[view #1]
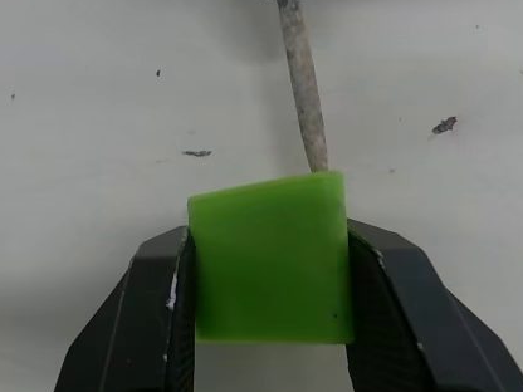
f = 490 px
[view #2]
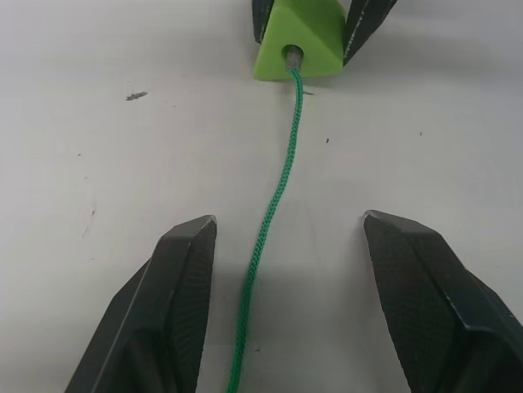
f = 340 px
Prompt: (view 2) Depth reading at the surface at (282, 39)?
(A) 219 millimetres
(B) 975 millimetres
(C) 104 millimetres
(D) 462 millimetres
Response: C

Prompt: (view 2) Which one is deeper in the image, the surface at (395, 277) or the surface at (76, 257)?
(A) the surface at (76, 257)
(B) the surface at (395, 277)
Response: A

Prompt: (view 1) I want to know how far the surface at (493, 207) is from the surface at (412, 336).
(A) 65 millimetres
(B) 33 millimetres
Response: A

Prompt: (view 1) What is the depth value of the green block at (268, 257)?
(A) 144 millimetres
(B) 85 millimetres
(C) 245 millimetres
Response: B

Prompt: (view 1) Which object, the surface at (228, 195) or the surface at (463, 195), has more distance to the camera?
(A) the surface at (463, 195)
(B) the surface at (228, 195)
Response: A

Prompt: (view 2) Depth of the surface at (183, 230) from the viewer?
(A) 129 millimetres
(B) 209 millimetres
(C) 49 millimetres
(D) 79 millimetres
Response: D

